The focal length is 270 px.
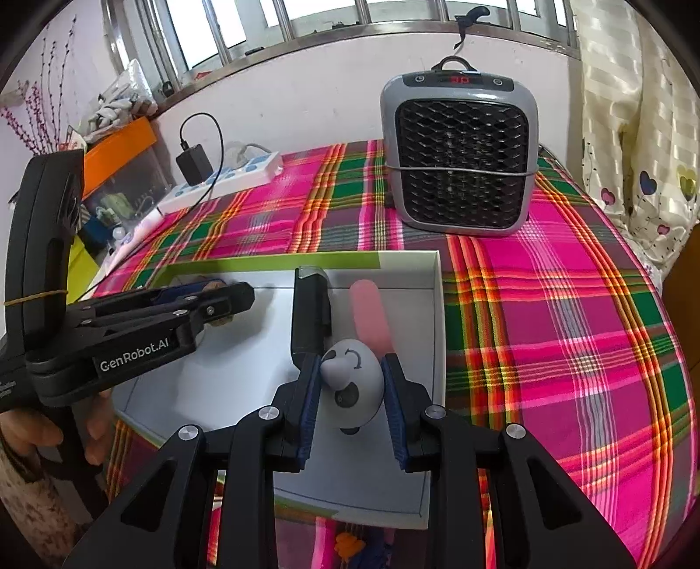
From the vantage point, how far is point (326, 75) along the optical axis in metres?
0.364

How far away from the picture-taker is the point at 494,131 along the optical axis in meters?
0.132

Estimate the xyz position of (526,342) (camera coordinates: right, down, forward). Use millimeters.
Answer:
(112, 30, 140)

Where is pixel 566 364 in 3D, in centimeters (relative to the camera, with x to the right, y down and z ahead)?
(13.5, 4.4, 12.2)

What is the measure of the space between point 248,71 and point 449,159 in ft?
1.516

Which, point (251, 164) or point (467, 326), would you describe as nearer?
point (467, 326)

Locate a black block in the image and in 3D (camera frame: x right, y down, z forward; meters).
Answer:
[309,313], at (-0.023, 0.012, 0.156)

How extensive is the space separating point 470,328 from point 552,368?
6.1cm

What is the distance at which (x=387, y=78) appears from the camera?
357mm

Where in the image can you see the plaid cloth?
(547,307)

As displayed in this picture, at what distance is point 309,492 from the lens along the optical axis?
0.112m

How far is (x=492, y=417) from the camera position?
11.8 centimetres

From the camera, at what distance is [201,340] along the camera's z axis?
19.2 centimetres

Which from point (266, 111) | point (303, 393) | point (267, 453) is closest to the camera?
point (267, 453)

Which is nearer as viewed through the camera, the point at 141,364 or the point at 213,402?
the point at 141,364

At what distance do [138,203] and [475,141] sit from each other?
0.633 m

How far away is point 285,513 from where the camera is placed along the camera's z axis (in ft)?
0.343

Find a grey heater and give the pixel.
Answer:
(460, 153)

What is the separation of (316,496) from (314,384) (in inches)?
2.81

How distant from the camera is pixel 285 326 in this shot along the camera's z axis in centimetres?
18.5
